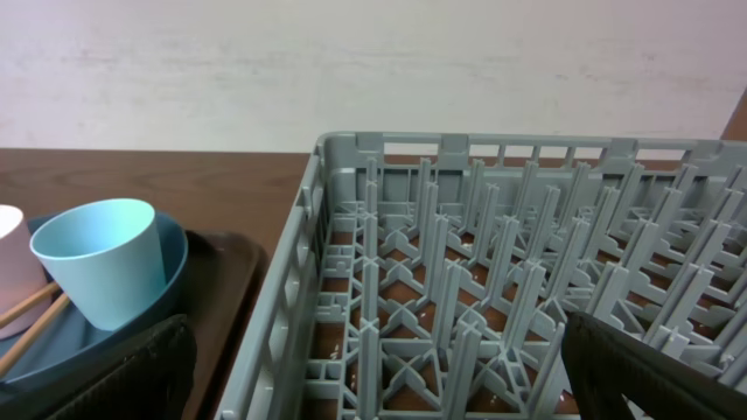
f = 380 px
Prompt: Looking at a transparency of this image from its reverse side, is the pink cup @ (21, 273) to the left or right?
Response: right

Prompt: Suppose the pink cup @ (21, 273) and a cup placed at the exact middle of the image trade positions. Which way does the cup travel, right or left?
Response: left

